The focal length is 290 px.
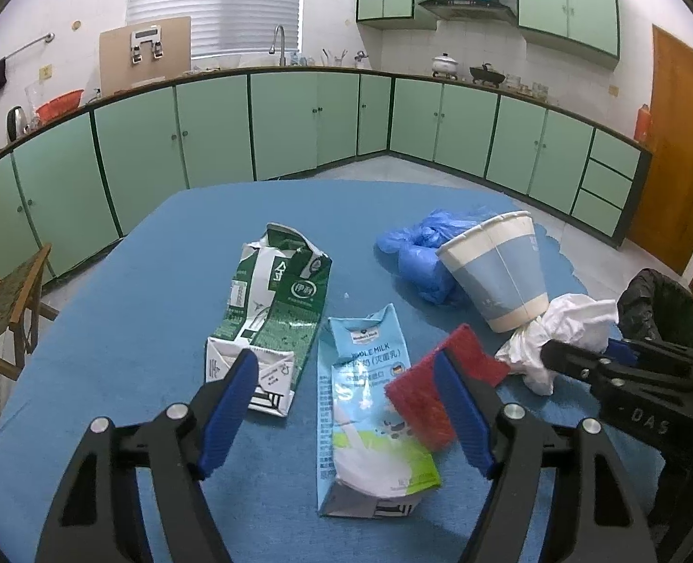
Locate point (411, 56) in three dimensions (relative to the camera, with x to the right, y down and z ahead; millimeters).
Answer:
(670, -2342, 2330)

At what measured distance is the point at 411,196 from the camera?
1.311 ft

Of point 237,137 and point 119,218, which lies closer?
point 119,218

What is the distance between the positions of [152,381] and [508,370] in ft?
0.778

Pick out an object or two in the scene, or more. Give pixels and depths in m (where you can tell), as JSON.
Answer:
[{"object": "red sponge", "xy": [419, 399], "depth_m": 0.132}, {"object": "wooden chair", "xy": [1, 311]}, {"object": "flattened green carton", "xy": [268, 302], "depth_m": 0.208}, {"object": "flattened light-blue milk carton", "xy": [369, 407], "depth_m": 0.149}, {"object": "upside-down blue-and-white paper cup", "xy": [502, 273], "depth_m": 0.177}]

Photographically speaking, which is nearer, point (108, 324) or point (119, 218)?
point (108, 324)

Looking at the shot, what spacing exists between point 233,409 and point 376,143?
2.643 meters

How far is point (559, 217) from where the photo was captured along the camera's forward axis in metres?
1.721

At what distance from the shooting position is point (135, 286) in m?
0.235

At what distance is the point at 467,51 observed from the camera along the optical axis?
193.5 cm

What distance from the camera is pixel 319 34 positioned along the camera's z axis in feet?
6.233

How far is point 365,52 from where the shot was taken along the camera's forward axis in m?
2.358

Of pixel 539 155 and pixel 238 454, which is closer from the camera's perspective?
pixel 238 454

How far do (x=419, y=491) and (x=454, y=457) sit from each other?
0.044 m

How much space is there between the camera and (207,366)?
153 millimetres

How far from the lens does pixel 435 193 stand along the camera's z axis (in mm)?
410

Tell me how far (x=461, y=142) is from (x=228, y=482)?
2462 millimetres

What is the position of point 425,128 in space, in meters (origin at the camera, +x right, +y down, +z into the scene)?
(0.667, -1.293, 2.180)
